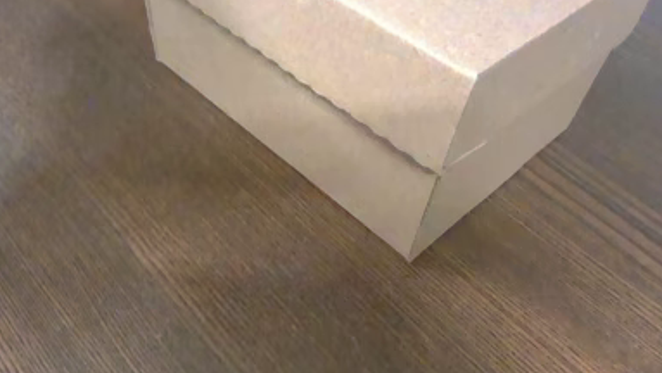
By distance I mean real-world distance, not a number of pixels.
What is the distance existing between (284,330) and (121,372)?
6.4 centimetres

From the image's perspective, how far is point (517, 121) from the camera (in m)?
0.234

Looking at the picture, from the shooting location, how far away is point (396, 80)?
191 millimetres

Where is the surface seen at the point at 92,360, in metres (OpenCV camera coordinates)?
(-0.092, 0.067, 0.206)

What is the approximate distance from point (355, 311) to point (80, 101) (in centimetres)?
19.0

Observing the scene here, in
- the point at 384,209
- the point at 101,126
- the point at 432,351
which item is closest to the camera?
the point at 432,351

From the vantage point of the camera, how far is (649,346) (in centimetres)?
23.0

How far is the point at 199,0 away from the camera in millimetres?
253

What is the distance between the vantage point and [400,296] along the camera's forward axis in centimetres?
23.6

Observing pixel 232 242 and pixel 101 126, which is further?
pixel 101 126

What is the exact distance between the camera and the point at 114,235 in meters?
0.245

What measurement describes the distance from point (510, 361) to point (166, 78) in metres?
0.232

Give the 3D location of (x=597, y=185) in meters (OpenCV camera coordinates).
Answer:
(0.134, 0.000, 0.289)

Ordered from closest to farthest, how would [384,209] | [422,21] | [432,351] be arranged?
[422,21] → [432,351] → [384,209]

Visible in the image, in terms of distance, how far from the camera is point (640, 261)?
25.9cm

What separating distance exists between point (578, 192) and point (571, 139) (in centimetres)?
3.9

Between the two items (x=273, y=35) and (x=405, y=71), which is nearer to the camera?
(x=405, y=71)

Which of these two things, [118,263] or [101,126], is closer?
[118,263]

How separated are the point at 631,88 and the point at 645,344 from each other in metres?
0.174

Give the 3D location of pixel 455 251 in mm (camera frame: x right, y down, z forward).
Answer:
(56, 30, 255)

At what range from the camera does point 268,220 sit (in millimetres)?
258

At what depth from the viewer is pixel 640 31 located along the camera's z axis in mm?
387

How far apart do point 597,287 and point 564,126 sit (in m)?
0.095
